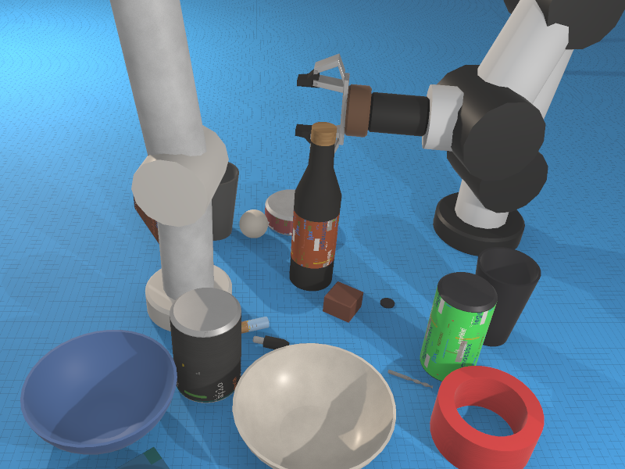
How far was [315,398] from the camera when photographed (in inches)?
27.36

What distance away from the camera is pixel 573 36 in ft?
2.484

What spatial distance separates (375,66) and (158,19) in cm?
104.2

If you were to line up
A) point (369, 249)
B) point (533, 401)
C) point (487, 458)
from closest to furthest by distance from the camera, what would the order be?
point (487, 458) → point (533, 401) → point (369, 249)

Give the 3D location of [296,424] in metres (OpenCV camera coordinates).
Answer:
(-0.017, 0.204, 0.666)

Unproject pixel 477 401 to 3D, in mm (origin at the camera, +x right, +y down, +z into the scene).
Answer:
(187, 189, 704)

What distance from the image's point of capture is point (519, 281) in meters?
0.778

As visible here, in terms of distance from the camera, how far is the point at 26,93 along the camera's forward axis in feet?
4.199

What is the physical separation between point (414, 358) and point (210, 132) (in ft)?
1.192

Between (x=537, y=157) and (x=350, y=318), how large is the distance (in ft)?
1.123

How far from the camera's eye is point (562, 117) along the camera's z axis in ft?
4.513

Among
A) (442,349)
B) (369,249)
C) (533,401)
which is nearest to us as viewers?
(533,401)

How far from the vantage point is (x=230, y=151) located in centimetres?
114.6

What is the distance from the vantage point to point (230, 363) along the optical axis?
66.2 centimetres

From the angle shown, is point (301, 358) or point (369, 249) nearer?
point (301, 358)

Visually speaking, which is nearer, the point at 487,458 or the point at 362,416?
the point at 487,458

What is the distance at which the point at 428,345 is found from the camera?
2.371 feet

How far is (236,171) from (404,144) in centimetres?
44.2

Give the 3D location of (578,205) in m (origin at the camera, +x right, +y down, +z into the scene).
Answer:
(0.462, -0.051, 1.080)

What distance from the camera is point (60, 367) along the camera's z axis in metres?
0.668

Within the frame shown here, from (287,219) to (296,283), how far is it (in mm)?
119

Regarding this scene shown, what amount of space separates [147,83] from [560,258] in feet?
2.191
